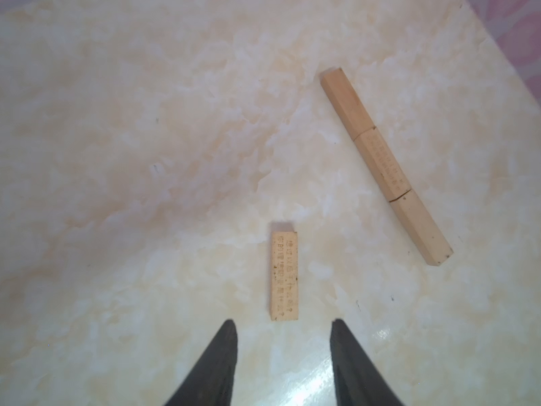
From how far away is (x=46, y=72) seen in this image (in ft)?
0.796

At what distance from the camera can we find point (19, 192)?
22.3 cm

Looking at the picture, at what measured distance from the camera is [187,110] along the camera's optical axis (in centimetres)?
24.7

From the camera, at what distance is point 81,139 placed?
23.5 centimetres

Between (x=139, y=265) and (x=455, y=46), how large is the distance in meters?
0.452

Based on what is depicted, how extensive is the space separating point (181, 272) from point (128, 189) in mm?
92

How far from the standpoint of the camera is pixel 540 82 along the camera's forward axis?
31.3 cm

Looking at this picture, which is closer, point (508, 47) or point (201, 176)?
point (201, 176)

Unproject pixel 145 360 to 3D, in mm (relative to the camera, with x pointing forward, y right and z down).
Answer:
(207, -108, 129)

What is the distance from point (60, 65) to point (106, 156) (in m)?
0.105

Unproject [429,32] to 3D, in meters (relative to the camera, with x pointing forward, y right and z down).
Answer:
(0.289, 0.214, -0.213)

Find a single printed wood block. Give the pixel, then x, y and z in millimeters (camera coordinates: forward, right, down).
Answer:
(284, 275), at (213, 14, 64)

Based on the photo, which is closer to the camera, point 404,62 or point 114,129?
point 114,129

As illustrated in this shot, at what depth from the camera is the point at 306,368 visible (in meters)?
0.214

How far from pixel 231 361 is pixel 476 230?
30.3 centimetres

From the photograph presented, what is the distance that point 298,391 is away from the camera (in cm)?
21.1

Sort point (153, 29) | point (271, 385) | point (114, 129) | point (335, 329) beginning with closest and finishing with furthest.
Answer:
point (335, 329), point (271, 385), point (114, 129), point (153, 29)

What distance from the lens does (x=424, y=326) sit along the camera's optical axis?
0.746ft
